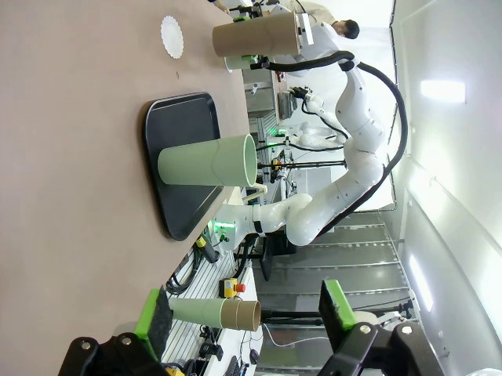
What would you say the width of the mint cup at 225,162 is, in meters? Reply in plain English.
The real-world width of the mint cup at 225,162 is close to 0.070 m.
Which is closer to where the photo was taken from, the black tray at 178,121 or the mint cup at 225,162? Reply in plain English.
Of the black tray at 178,121 and the mint cup at 225,162, the shallower in depth is the mint cup.
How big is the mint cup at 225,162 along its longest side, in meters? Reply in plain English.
Measured along its longest side, the mint cup at 225,162 is about 0.168 m.
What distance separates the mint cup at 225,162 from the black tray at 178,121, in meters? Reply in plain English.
Between the mint cup at 225,162 and the black tray at 178,121, the distance is 0.204 m.
